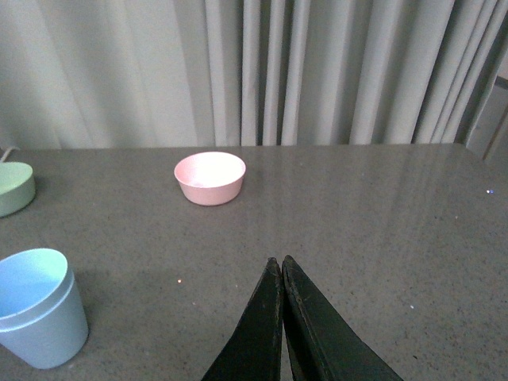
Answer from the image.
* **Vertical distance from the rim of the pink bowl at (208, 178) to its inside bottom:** 41 millimeters
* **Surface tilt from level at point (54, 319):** 86 deg
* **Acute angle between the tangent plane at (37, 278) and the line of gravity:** 18 deg
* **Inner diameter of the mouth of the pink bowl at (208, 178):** 112 millimeters
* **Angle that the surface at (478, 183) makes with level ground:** 0 deg
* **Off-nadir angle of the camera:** 57 deg
